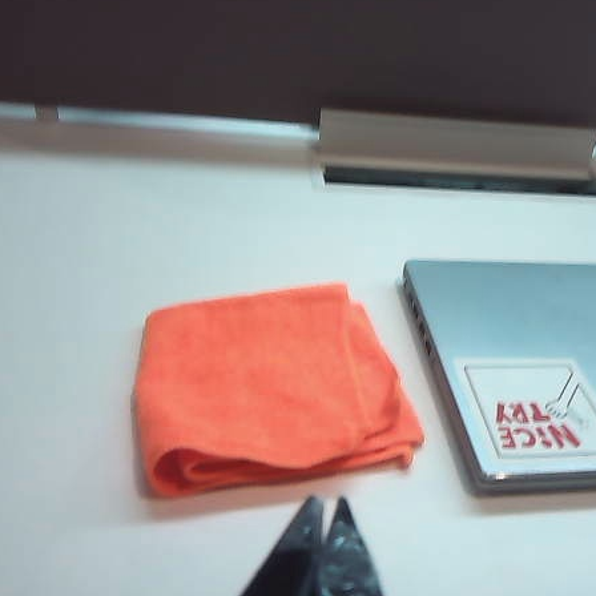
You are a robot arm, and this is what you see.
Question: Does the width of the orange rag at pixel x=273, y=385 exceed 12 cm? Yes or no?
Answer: yes

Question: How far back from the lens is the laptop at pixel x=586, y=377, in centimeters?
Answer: roughly 41.3 cm

